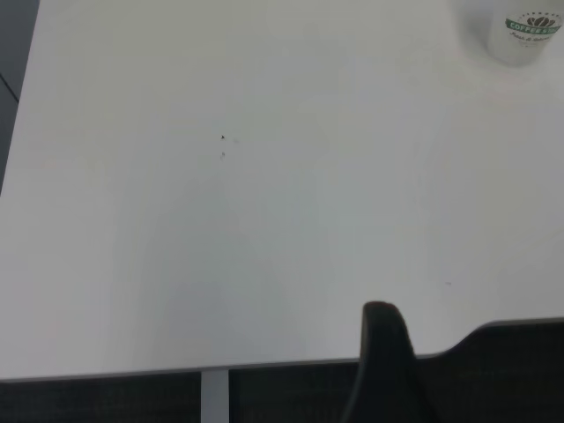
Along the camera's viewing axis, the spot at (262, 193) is 0.548m out.
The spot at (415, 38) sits 0.631m from the camera.
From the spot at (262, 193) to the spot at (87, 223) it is 0.174m.
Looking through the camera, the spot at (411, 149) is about 0.568m away.
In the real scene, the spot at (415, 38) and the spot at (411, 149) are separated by 0.152m, point to point.
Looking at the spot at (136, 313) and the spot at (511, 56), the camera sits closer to the spot at (136, 313).
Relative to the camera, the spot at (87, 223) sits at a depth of 0.536m.
